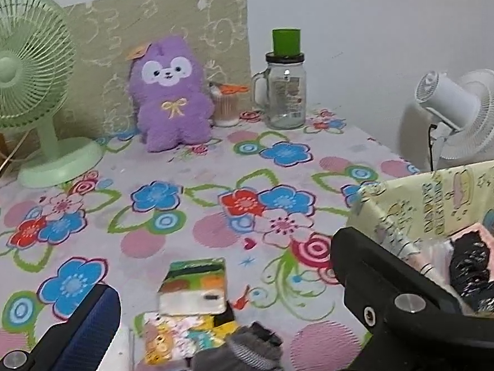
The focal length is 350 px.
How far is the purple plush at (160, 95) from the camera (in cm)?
63.0
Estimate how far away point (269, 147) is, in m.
0.581
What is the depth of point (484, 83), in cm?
70.3
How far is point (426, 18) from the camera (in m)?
0.766
